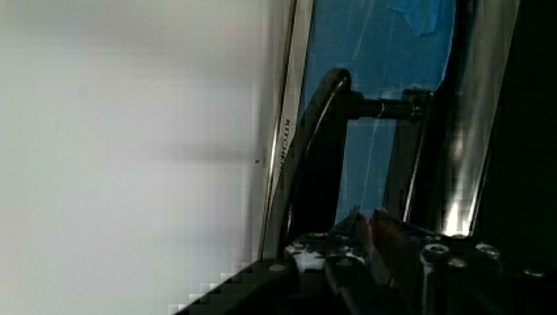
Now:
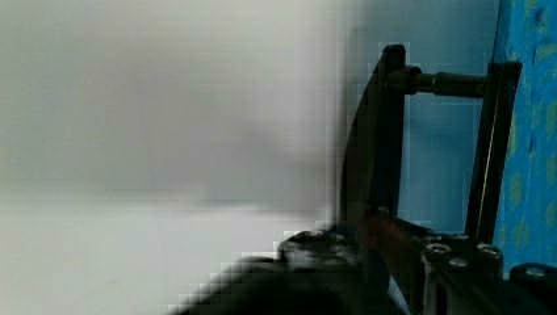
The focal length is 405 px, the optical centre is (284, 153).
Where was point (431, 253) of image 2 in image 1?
on the gripper
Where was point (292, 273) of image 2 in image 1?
on the gripper
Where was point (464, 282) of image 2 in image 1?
on the gripper
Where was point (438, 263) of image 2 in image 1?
on the gripper
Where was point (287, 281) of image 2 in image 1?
on the gripper
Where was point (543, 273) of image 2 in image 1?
on the gripper
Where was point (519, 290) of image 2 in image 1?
on the gripper
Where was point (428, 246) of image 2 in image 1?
on the gripper
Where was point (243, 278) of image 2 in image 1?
on the gripper
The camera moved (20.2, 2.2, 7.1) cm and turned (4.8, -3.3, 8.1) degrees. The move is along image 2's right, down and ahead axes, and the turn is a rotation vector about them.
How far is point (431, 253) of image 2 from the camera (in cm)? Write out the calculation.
Match in image 1: it moves with the camera, so can't triangulate
Depth by eye ~ 12.3 cm
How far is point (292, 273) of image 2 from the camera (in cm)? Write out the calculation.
Match in image 1: it moves with the camera, so can't triangulate
Depth by eye ~ 10.8 cm
